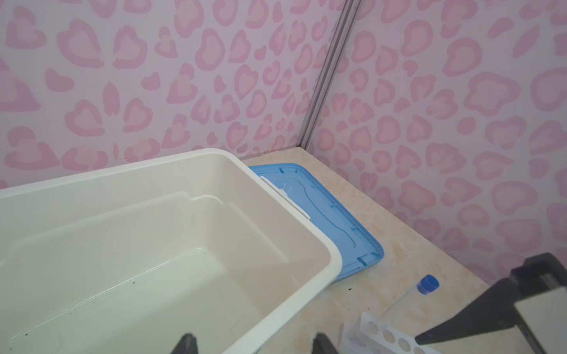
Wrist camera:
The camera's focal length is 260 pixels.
**Question:** Give an estimate of the distance between the spot at 272,334 and the spot at 221,308. Give it in mm.
**Answer:** 205 mm

**Question:** Guess how far the spot at 523,31 is from the lens. Give it in mm.
**Answer:** 588 mm

**Question:** Please tell me the depth of the spot at 272,334 as seen from the camera. Give it in mm.
**Answer:** 191 mm

